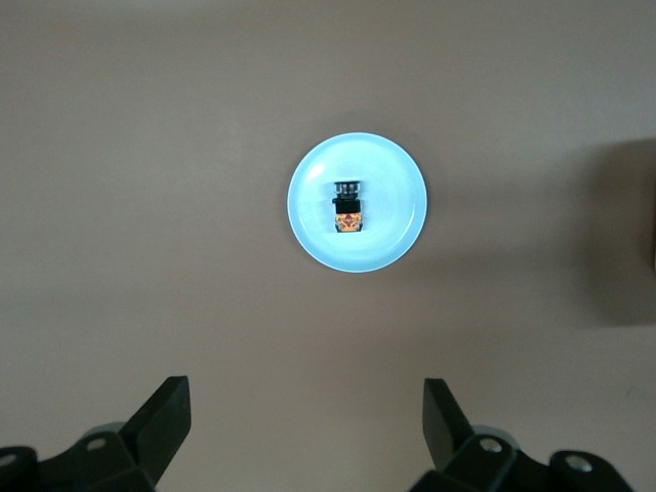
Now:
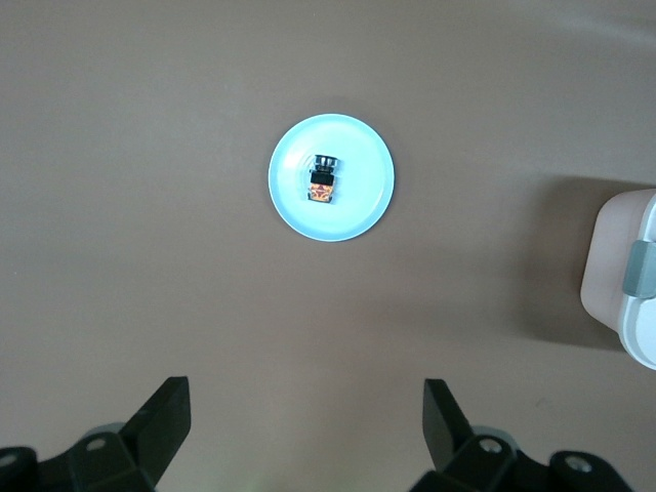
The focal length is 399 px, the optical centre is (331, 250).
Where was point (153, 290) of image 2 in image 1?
[193, 359]
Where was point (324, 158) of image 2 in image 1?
[345, 184]
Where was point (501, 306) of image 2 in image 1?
[569, 299]
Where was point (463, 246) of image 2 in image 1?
[515, 244]
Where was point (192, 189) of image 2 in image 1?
[210, 246]
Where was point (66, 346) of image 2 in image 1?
hidden
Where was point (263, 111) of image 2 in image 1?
[268, 146]
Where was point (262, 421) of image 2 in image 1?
[337, 469]
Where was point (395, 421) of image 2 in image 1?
hidden
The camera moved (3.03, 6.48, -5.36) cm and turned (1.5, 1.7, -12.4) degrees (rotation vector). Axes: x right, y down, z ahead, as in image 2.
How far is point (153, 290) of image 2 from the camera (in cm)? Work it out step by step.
Match in image 1: (193, 359)
Lens distortion: small
Corrected for the turn = (193, 359) rotated by (-1.5, -1.7, 12.4) degrees = (157, 337)
Disparity in y = 337 − 290 = 47 px
Pixels from centre = 337 − 250 = 87 px
Depth = (focal length × move down − pixels from centre × move ahead) ÷ disparity = (399 × 6.48 − 87 × (-5.36)) ÷ 47 = (2585.52 − (-466.32)) ÷ 47 = 3051.84 ÷ 47 = 64.9 cm
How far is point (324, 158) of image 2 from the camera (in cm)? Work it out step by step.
Match in image 1: (345, 184)
Lens distortion: small
Corrected for the turn = (345, 184) rotated by (-1.5, -1.7, 12.4) degrees = (346, 198)
Disparity in y = 198 − 158 = 40 px
Pixels from centre = 198 − 250 = -52 px
Depth = (focal length × move down − pixels from centre × move ahead) ÷ disparity = (399 × 6.48 − (-52) × (-5.36)) ÷ 40 = (2585.52 − 278.72) ÷ 40 = 2306.8 ÷ 40 = 57.7 cm
